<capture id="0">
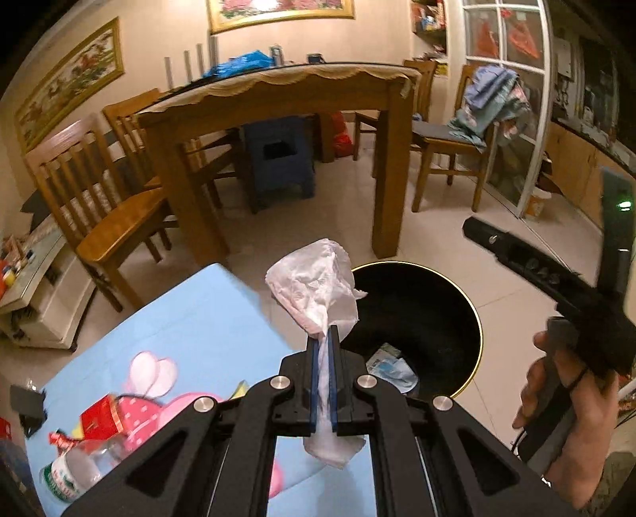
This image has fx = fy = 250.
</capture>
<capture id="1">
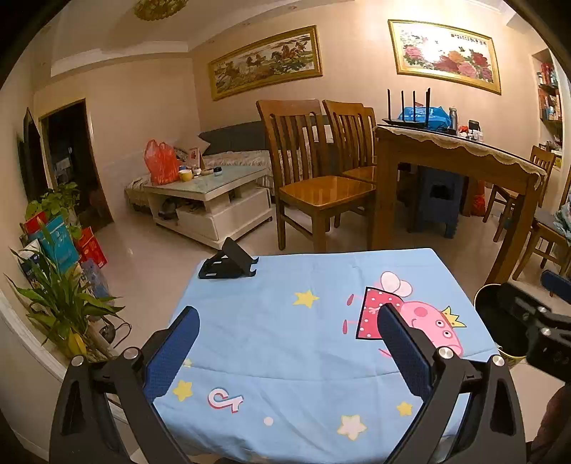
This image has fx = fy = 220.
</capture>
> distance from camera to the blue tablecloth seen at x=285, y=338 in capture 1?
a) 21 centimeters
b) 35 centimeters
b)
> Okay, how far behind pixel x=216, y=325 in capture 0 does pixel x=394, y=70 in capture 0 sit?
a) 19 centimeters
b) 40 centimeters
a)
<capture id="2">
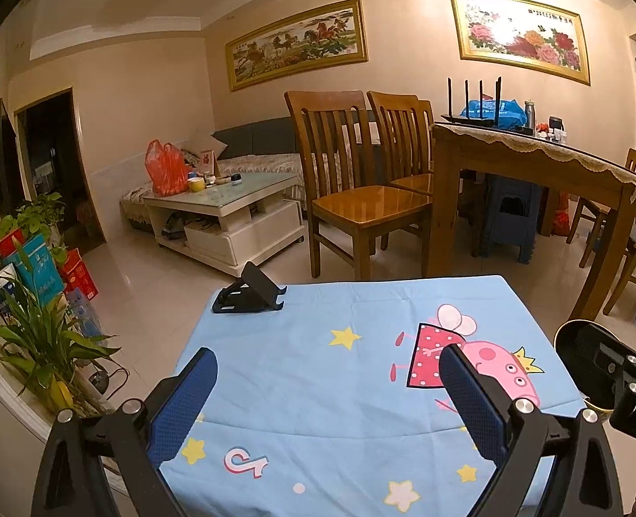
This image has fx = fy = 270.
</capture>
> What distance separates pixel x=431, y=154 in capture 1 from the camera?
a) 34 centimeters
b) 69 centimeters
b)
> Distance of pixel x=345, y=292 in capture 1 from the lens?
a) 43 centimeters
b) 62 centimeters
a)
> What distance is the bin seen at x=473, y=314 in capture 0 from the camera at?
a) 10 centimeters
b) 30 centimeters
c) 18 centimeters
b)
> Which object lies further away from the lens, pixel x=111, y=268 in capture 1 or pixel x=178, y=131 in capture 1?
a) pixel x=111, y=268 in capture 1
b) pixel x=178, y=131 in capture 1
b)
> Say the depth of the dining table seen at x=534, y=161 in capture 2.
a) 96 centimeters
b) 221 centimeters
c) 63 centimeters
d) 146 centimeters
c)
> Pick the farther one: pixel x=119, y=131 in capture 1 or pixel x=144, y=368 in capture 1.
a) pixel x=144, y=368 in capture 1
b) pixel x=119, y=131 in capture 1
b)
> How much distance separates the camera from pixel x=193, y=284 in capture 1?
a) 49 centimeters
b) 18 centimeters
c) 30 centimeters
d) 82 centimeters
a)
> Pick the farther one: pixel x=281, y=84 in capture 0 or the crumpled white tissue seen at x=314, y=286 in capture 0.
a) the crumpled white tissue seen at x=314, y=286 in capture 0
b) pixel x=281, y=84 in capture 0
b)
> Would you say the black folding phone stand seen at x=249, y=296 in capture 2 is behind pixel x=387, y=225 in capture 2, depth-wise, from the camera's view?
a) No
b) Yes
a)
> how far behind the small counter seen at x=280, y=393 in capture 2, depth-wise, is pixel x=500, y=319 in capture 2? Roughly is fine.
6 centimeters
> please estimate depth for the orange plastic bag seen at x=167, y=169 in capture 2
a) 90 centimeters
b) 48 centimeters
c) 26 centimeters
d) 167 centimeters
d)
